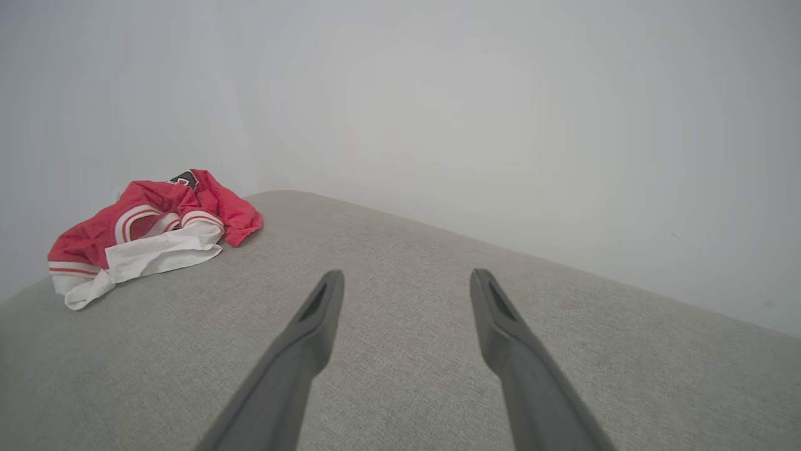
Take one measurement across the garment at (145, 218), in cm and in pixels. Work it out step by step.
Physical span ≈ 12.5 cm
Endpoints: (131, 182), (165, 271)
Span in pixels = √((165 − 131)² + (271 − 182)²) = 95 px
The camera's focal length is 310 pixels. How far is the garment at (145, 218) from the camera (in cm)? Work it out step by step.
Distance from the camera = focal length × physical span / span in pixels = 310 × 12.5 / 95 = 40.8 cm
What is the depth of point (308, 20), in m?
0.632
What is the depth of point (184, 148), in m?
0.874
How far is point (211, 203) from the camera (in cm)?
46.0
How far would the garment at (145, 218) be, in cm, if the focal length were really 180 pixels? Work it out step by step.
Distance from the camera = focal length × physical span / span in pixels = 180 × 12.5 / 95 = 23.7 cm
